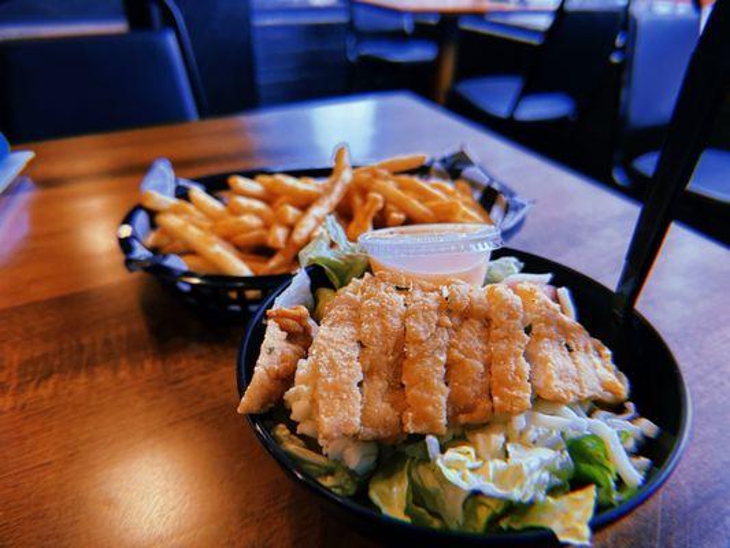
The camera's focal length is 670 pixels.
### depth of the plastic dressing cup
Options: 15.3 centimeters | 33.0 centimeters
33.0 centimeters

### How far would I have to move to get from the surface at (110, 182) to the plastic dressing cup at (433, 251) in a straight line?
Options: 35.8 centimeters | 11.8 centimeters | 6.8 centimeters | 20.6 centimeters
35.8 centimeters

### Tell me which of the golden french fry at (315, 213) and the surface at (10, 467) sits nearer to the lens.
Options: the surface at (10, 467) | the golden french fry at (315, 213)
the surface at (10, 467)

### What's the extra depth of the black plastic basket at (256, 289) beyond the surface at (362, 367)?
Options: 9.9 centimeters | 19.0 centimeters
9.9 centimeters

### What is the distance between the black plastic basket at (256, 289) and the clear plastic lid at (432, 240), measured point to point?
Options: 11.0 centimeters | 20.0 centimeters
11.0 centimeters

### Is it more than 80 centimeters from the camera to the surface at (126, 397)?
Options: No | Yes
No

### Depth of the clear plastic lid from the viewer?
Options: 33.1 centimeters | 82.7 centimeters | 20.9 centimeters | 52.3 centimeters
33.1 centimeters

